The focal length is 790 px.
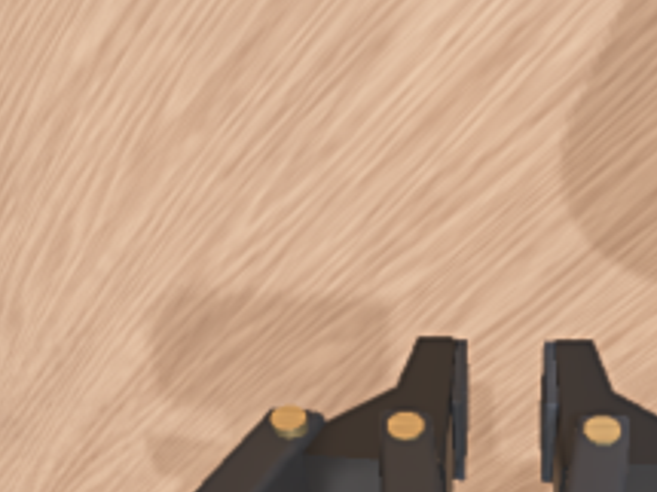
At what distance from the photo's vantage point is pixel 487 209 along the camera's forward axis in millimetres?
203

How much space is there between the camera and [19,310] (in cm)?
26.3

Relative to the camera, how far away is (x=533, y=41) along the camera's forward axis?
175 millimetres

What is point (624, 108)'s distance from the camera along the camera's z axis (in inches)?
7.07

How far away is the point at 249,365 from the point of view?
25.3cm

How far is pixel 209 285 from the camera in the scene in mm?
237

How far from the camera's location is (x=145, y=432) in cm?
28.4
